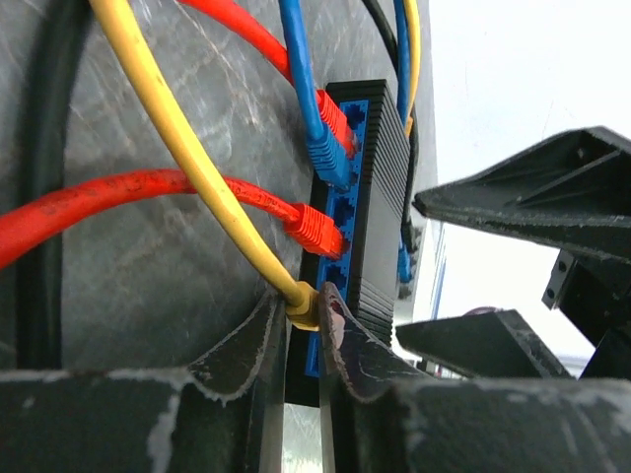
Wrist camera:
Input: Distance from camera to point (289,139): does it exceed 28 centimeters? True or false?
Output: False.
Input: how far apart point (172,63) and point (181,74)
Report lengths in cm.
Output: Around 0.4 centimeters, point to point.
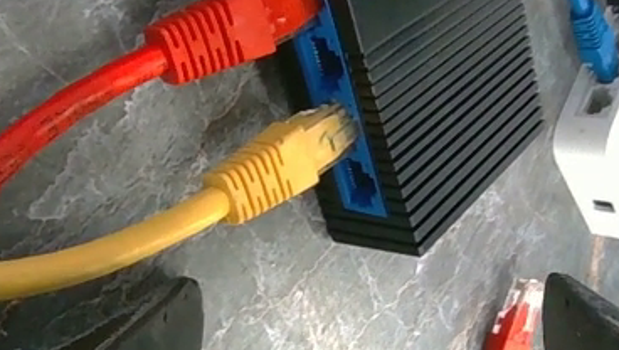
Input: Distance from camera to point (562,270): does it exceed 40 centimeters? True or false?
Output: False.
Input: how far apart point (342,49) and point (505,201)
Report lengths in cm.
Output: Around 12.3 centimeters, point to point.
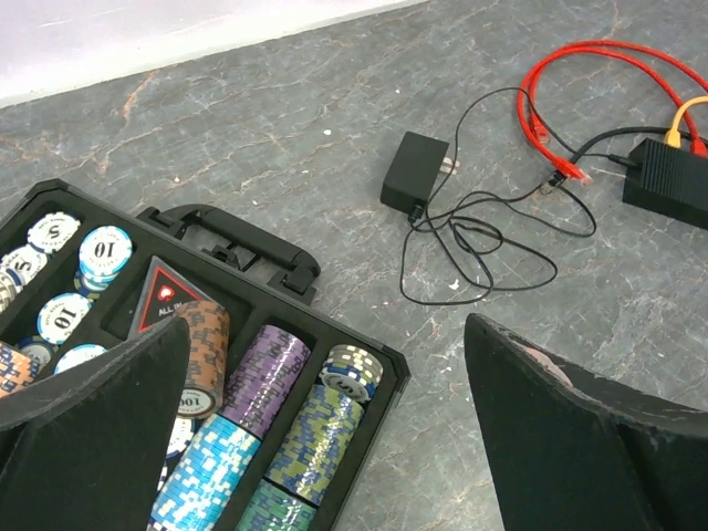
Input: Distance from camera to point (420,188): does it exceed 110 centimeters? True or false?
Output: False.
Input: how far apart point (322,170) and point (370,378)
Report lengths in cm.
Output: Around 22.9 centimeters, point to point.
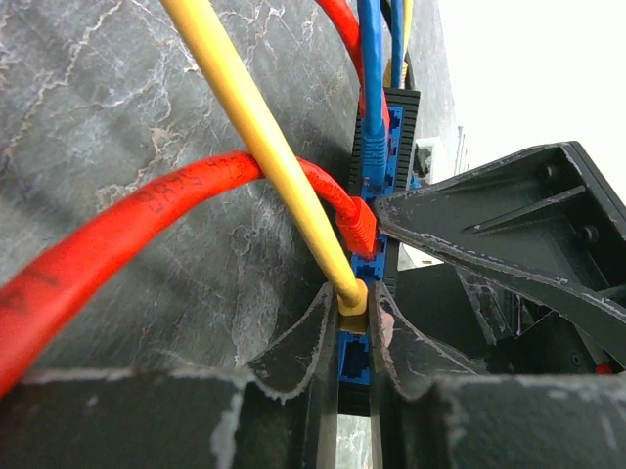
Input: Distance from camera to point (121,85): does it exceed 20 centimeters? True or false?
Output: False.
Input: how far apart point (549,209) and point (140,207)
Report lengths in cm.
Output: Around 14.9 centimeters, point to point.
